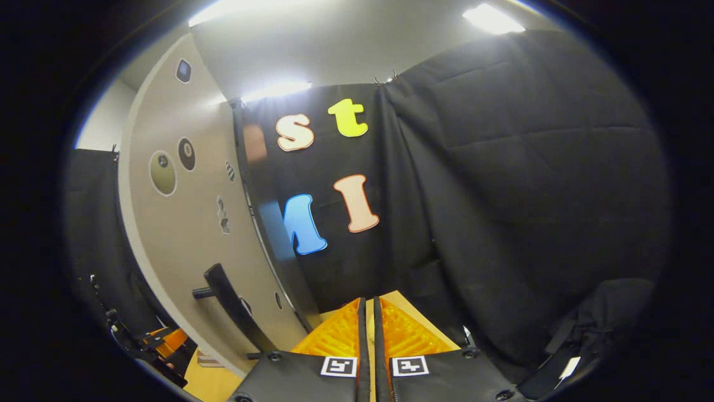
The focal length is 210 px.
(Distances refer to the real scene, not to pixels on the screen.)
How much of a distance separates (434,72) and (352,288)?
4.424ft

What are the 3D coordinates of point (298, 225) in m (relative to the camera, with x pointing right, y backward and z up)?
(-0.271, -0.900, -0.123)

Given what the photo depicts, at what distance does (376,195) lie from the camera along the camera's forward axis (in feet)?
3.485

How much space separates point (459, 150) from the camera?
0.798 m

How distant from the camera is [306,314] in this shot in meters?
0.461

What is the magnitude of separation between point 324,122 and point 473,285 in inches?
49.15

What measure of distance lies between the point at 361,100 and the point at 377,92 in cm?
14.2

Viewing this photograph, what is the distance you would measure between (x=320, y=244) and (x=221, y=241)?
2.394ft

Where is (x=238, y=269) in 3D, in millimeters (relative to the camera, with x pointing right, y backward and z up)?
(-175, -242, -108)

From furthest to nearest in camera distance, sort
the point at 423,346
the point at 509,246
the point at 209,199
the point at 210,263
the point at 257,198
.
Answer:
the point at 509,246 → the point at 257,198 → the point at 209,199 → the point at 210,263 → the point at 423,346

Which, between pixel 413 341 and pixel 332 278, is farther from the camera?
pixel 332 278

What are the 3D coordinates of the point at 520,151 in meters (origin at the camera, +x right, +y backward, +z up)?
(0.611, -0.563, 0.232)

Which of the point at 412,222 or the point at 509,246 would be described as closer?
the point at 509,246

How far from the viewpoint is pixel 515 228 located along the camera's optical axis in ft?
2.113

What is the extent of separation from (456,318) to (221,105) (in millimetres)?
1532

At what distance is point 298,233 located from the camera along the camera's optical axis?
2.942ft

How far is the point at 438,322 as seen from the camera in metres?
1.011

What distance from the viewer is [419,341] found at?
0.069m

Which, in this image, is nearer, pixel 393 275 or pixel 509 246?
pixel 509 246

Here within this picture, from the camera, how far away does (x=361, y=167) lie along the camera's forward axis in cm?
104.9

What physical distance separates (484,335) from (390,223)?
0.971 m

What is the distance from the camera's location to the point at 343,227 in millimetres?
994

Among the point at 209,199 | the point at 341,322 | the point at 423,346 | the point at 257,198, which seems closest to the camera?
the point at 423,346
